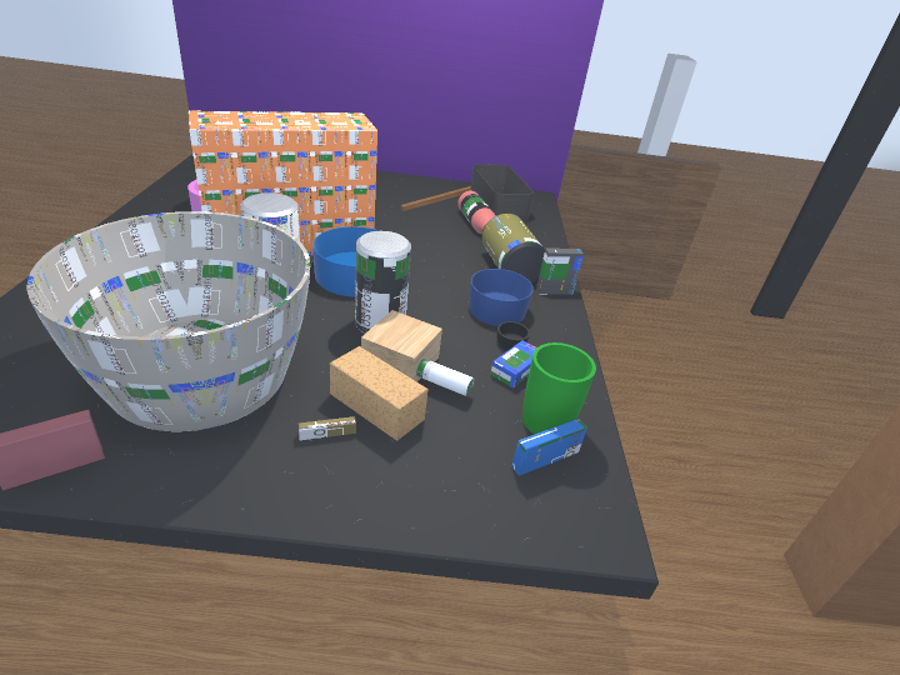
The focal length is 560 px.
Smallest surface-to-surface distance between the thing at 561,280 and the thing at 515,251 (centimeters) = 1.0
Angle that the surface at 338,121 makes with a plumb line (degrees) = 90
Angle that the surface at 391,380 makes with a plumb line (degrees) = 90
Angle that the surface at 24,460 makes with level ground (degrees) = 90
